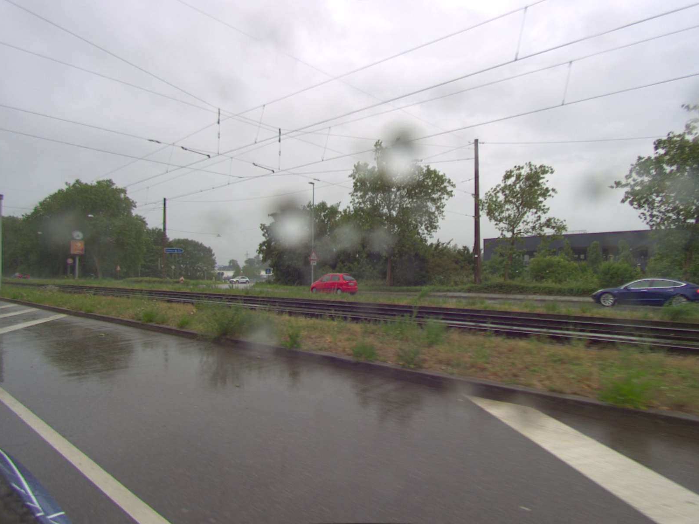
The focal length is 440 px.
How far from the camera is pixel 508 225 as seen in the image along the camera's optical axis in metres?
30.7

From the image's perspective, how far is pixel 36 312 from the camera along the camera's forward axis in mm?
17086

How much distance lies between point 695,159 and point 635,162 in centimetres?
410

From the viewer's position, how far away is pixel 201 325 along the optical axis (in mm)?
10367

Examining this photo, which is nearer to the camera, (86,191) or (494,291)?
(494,291)

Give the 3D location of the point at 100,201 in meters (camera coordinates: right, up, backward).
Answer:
(-45.12, 10.72, -80.91)

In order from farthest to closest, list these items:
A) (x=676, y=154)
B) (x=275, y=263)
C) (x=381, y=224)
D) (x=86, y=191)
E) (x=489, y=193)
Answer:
1. (x=86, y=191)
2. (x=275, y=263)
3. (x=381, y=224)
4. (x=489, y=193)
5. (x=676, y=154)

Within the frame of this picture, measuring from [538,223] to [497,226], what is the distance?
141 inches

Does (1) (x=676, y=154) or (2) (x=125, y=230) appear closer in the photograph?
(1) (x=676, y=154)

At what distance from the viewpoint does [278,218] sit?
68327 mm

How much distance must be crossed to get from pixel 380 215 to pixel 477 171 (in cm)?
924

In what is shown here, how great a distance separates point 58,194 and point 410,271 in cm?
7113

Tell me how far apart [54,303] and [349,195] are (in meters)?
25.8

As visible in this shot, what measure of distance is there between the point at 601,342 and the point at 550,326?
3666 millimetres

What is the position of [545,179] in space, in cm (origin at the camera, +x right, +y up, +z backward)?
(1268, 519, -2769)

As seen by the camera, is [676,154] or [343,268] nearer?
[676,154]

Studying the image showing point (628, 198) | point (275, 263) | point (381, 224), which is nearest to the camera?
point (628, 198)

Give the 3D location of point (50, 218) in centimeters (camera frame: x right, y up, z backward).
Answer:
(-5461, 773, -8190)

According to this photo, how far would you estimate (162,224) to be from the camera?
6224 cm

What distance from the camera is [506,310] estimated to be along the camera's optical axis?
46.2 ft

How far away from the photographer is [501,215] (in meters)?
29.9

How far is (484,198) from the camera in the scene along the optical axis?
30.6 m

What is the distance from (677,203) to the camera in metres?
22.1
